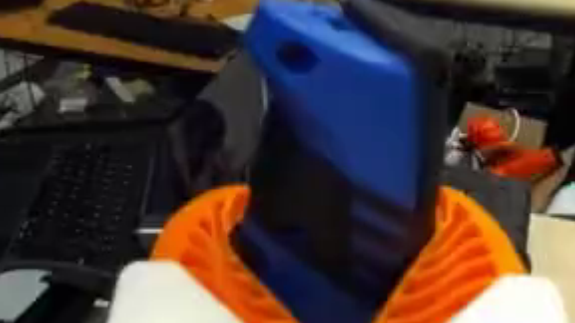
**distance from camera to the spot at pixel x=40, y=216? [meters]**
0.846

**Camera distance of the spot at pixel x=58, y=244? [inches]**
31.5

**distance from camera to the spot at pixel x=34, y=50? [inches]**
63.6

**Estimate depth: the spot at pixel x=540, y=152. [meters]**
1.108

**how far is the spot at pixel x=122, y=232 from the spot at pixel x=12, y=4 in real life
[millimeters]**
1188

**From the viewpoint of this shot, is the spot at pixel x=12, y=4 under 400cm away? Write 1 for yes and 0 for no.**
1

